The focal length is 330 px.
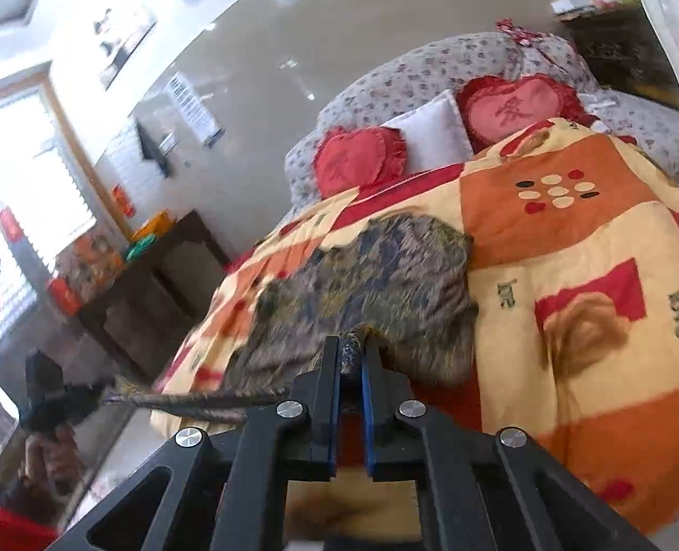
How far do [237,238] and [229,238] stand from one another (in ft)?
0.241

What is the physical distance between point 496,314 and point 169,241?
6.701ft

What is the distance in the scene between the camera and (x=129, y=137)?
192.8 centimetres

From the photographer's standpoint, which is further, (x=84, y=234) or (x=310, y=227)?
(x=84, y=234)

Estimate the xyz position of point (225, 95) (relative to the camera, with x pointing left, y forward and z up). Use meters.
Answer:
(0.660, 1.578, 1.014)

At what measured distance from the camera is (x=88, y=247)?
1827 millimetres

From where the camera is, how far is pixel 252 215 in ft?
6.621

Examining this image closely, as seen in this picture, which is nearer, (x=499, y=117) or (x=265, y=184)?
(x=499, y=117)

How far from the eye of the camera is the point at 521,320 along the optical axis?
0.330 metres

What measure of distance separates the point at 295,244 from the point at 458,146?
0.634 meters

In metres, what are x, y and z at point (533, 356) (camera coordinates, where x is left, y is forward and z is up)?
(-0.203, 0.293, -0.088)

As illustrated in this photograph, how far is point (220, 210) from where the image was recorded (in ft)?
6.804

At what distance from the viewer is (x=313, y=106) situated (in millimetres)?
1486

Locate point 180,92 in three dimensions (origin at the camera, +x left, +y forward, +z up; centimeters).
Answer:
(100.6, 163.0, 112.5)

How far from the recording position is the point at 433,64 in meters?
0.992

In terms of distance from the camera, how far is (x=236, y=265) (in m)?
0.949

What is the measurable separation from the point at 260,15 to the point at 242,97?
48.1 cm

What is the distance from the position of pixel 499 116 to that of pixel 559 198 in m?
0.621

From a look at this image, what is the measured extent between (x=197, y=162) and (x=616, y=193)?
214.6cm

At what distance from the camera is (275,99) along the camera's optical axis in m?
1.518

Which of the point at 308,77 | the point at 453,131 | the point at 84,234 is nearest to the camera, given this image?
the point at 453,131

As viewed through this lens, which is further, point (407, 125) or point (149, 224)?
point (149, 224)

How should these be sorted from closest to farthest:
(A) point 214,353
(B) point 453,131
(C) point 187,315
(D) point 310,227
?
(A) point 214,353 < (D) point 310,227 < (B) point 453,131 < (C) point 187,315
